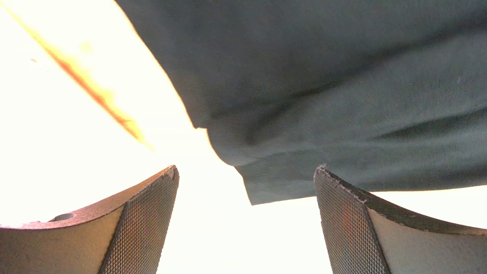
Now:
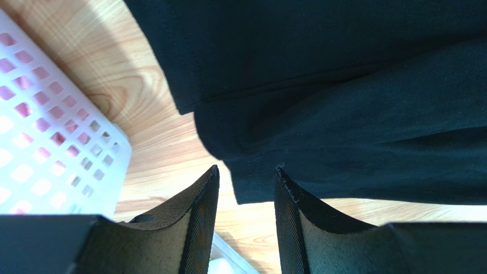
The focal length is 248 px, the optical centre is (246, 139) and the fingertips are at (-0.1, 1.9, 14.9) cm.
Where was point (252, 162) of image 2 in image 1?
[258, 166]
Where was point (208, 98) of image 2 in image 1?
[216, 116]
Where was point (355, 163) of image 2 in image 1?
[349, 160]
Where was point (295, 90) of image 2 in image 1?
[285, 104]
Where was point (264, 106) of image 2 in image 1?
[261, 119]
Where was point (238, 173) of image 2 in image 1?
[248, 177]
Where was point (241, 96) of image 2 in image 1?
[243, 113]
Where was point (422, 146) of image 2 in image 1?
[402, 139]
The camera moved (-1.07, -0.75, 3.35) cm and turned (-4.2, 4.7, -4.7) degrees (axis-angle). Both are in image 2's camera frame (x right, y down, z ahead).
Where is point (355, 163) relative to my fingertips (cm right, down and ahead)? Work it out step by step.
In image 1: (349, 160)
Lens distortion: small
Without the rotation = (349, 160) rotated by (4.2, -4.7, 4.7) degrees = (324, 149)
Shift in x = 324 − 355 = -31 px
Pixels from centre = 324 − 246 = 78 px
Depth = (focal length × move right − pixels from centre × move ahead) / shift = (248 × (-1.07) − 78 × 3.35) / (-31) = (-265.36 − 261.3) / (-31) = -526.66 / (-31) = 17.0 cm
Right of the camera = (x − centre x) × depth / focal length = (355 − 246) × 17.0 / 248 = 7.5 cm
Down from the camera = (y − centre y) × depth / focal length = (163 − 139) × 17.0 / 248 = 1.6 cm
Offset = (right, down, depth) − fingertips = (7.5, 1.6, 17.0) − (-0.1, 1.9, 14.9) = (7.6, -0.3, 2.1) cm
Is that point where the fingertips would close? no
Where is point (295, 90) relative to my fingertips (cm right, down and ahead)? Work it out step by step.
In image 1: (285, 104)
Lens distortion: small
Without the rotation = (285, 104) rotated by (4.2, -4.7, 4.7) degrees = (268, 88)
Shift in x = 268 − 295 = -27 px
Pixels from centre = 268 − 246 = 22 px
Depth = (focal length × move right − pixels from centre × move ahead) / shift = (248 × (-1.07) − 22 × 3.35) / (-27) = (-265.36 − 73.7) / (-27) = -339.06 / (-27) = 12.6 cm
Right of the camera = (x − centre x) × depth / focal length = (295 − 246) × 12.6 / 248 = 2.5 cm
Down from the camera = (y − centre y) × depth / focal length = (90 − 139) × 12.6 / 248 = -2.5 cm
Offset = (right, down, depth) − fingertips = (2.5, -2.5, 12.6) − (-0.1, 1.9, 14.9) = (2.6, -4.4, -2.3) cm
Is that point where the fingertips would close? no
